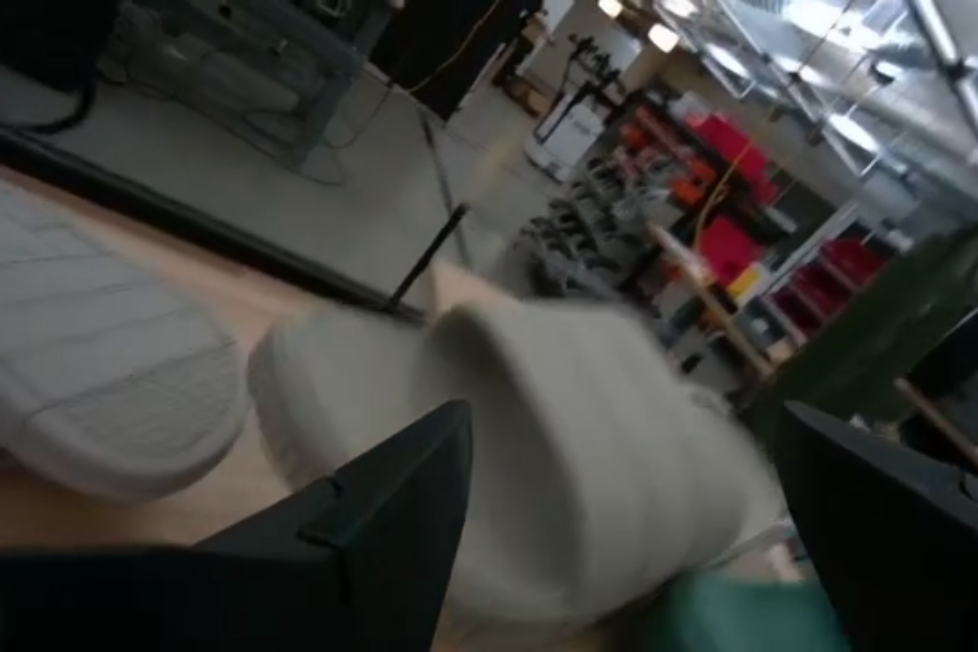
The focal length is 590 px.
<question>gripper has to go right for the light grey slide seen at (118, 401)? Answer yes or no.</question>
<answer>No.</answer>
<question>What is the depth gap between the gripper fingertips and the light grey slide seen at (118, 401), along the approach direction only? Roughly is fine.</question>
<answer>Roughly 10 cm.</answer>
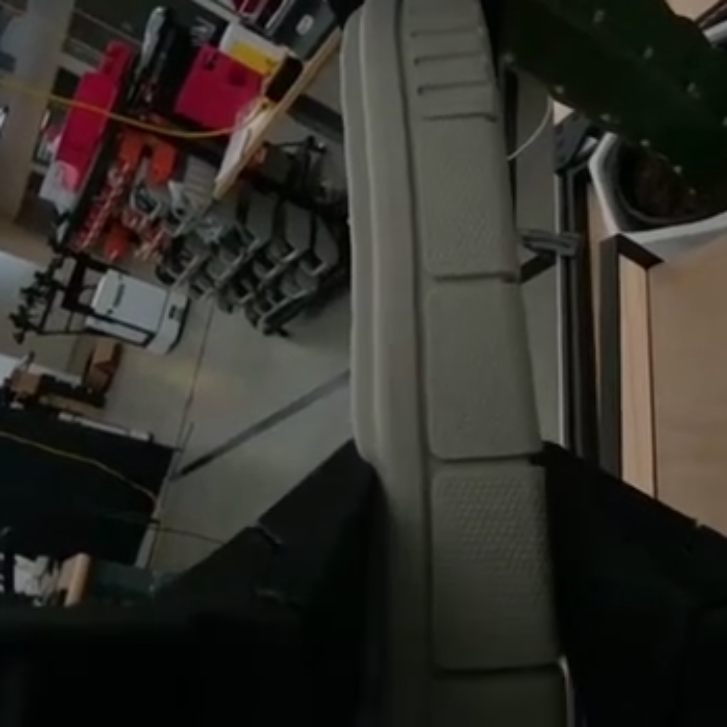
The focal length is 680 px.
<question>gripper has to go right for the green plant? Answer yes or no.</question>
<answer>Yes.</answer>
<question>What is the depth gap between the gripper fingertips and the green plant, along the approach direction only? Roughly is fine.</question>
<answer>Roughly 23 cm.</answer>
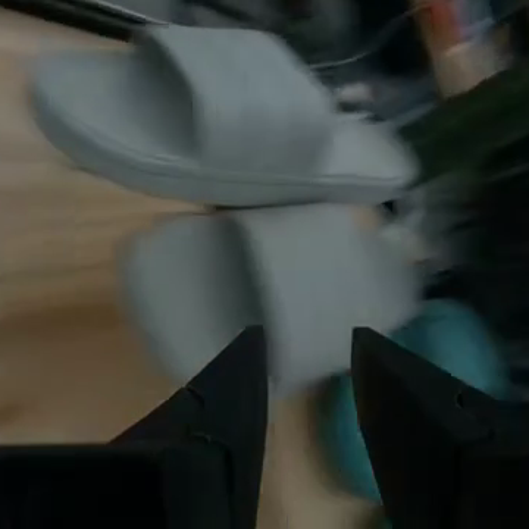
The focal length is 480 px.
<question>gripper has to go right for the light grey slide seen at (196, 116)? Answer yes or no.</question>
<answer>No.</answer>
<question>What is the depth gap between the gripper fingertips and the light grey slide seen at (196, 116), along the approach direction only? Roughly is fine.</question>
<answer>Roughly 16 cm.</answer>
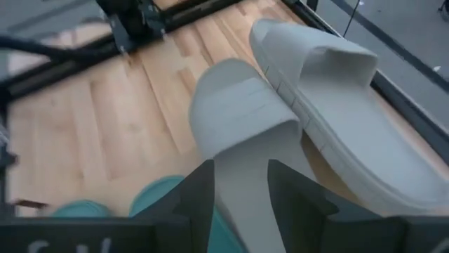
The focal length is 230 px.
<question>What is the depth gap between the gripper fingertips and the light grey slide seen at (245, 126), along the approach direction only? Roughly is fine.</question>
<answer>Roughly 9 cm.</answer>
